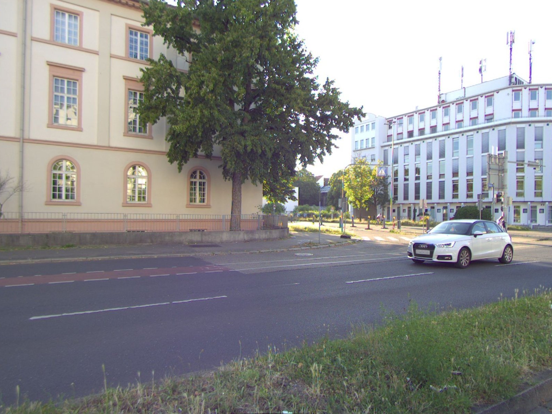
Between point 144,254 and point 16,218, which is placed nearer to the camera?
point 144,254

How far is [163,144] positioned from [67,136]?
4.78 m

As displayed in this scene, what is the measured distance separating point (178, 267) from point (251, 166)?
8327 millimetres

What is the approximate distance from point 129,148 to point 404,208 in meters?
60.9

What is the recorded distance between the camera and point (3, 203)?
16.2m

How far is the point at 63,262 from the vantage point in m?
10.5

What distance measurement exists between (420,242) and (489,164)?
19.5 metres

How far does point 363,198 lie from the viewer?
66314mm

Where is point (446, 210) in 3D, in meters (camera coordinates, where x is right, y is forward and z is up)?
(30.66, 61.11, -0.69)

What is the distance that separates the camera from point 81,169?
17.8m

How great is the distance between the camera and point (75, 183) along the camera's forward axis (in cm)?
1769

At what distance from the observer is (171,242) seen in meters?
15.6

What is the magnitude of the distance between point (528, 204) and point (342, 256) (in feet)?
184

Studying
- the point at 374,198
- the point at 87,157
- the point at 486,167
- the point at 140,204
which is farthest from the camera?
the point at 374,198

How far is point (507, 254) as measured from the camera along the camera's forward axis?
37.9 feet

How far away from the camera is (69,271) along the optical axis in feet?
28.1

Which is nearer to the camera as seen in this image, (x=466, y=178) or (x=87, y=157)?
(x=87, y=157)

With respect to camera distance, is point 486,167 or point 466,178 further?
point 466,178

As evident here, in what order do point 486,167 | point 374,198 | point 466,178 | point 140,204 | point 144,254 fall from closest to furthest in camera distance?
point 144,254
point 140,204
point 486,167
point 466,178
point 374,198

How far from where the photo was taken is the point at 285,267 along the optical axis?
968 cm

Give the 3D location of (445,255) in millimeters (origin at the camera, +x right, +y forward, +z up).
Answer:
(5146, 10344, -1433)

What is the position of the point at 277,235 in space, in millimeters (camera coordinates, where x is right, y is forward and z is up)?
(69, 20419, -1661)

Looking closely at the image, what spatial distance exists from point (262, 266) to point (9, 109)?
15497 millimetres
